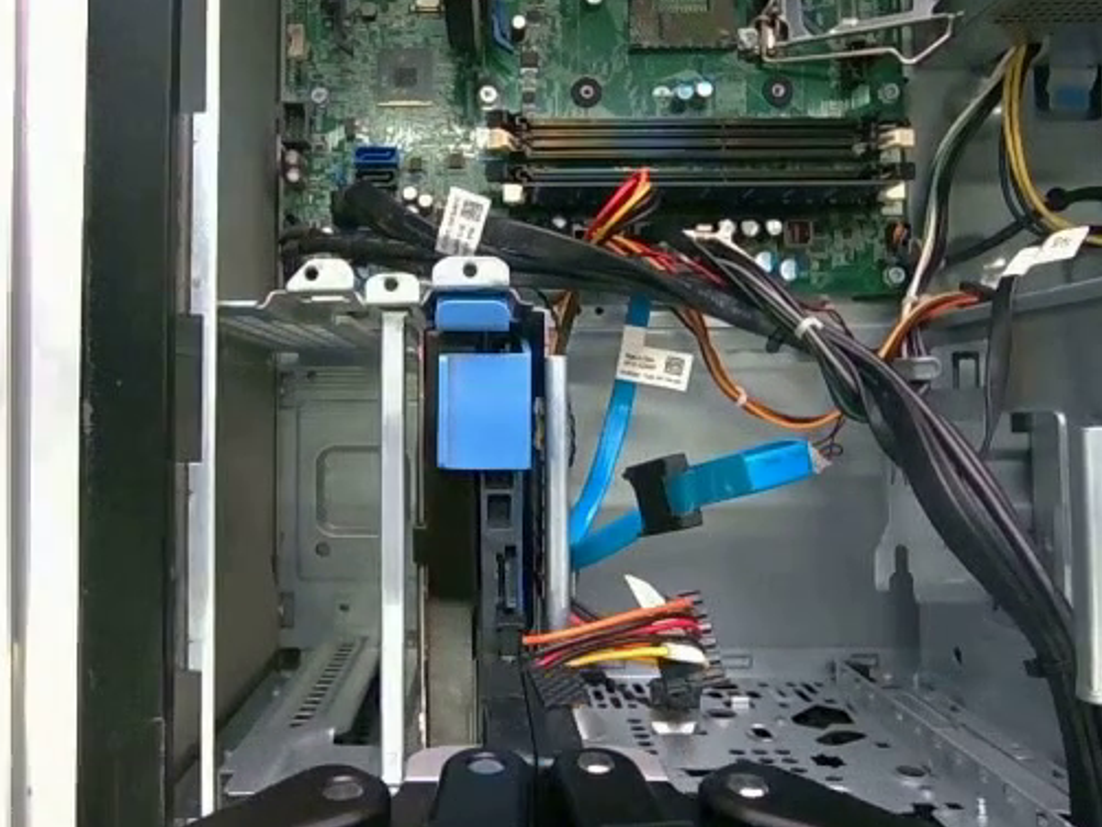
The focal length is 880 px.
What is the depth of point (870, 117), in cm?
32.5
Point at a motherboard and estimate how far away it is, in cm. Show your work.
Location: (530, 20)
Edge pixels: (284, 65), (903, 65)
Apparent size = 903 - 284 = 619 px
Physical size ≈ 24.2 cm
Distance = focal length × physical size / apparent size = 880 × 24.2 / 619 = 34.4 cm
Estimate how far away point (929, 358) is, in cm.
30.3
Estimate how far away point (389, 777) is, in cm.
19.3
